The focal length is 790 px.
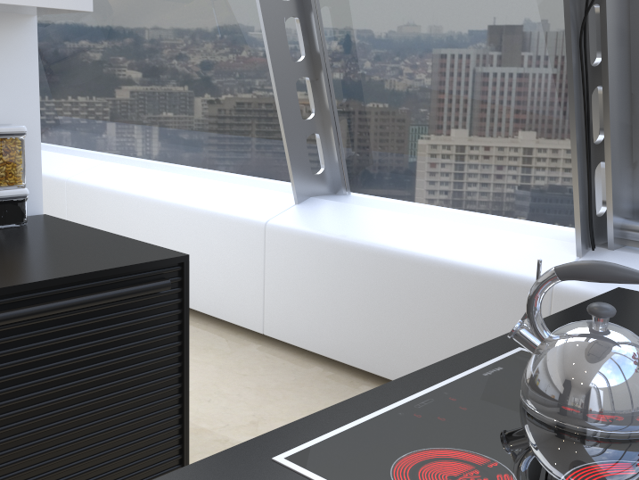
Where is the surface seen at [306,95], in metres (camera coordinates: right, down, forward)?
(-0.07, -0.76, 4.11)

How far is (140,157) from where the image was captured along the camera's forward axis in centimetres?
549

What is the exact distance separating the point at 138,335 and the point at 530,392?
3.96 ft

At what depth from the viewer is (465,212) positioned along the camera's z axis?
370 cm

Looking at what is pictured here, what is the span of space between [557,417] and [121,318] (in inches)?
49.3

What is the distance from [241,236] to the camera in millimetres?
4046

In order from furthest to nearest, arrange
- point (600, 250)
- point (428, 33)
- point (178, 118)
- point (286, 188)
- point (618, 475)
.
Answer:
point (178, 118)
point (286, 188)
point (428, 33)
point (600, 250)
point (618, 475)

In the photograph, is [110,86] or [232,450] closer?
[232,450]

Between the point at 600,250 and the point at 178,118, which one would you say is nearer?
the point at 600,250

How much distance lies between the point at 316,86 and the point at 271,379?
148 centimetres

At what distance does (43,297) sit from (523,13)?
2.15 m

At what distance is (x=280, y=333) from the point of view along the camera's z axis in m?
3.93

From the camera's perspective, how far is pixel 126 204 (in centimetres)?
474

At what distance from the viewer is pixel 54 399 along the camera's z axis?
1.96 metres

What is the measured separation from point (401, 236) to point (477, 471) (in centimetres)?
247

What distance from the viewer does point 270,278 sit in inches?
155

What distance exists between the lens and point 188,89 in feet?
15.7

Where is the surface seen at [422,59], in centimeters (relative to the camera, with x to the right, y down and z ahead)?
(46, -81, 351)

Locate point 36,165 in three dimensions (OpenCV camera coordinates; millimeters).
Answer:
(-960, -253, 2676)

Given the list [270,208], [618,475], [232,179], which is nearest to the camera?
[618,475]

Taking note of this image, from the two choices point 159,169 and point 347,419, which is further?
point 159,169

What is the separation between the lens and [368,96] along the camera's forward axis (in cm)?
382

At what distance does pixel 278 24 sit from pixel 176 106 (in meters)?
1.41
